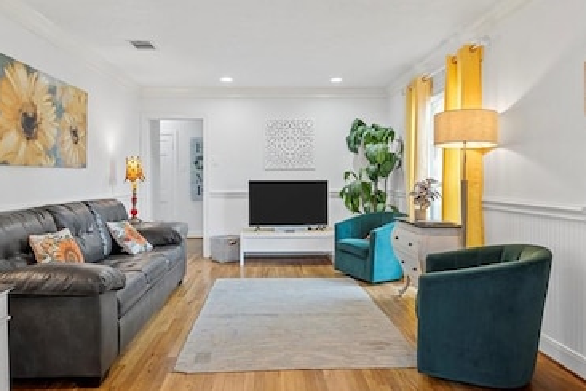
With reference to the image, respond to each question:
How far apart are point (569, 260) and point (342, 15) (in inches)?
96.0

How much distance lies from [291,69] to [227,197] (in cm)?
236

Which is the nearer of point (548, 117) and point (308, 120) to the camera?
point (548, 117)

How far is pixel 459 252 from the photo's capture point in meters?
3.42

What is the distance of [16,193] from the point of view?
387cm

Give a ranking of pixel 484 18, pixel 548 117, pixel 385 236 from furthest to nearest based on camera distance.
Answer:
pixel 385 236, pixel 484 18, pixel 548 117

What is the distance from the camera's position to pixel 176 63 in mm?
5730

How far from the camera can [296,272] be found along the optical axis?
6.41 m

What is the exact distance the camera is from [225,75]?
6518 millimetres

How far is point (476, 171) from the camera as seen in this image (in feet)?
13.9

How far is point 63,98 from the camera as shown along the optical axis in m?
4.64

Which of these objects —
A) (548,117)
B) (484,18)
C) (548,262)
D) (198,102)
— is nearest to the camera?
(548,262)

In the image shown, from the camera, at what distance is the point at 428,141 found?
19.0 ft

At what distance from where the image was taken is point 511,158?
3.79 m

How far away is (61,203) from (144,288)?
1.43 meters

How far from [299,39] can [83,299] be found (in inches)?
122

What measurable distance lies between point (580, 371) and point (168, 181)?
7693mm

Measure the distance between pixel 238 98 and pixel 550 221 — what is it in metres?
5.14

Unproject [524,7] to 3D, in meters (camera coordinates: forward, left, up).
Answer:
(3.57, -1.63, 1.33)

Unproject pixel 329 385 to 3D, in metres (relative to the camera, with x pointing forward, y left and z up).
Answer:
(2.98, -0.21, -1.09)

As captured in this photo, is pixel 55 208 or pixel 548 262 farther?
pixel 55 208

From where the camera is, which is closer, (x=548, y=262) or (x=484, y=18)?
(x=548, y=262)

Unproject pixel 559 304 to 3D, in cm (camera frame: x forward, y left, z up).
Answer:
(331, -169, -68)
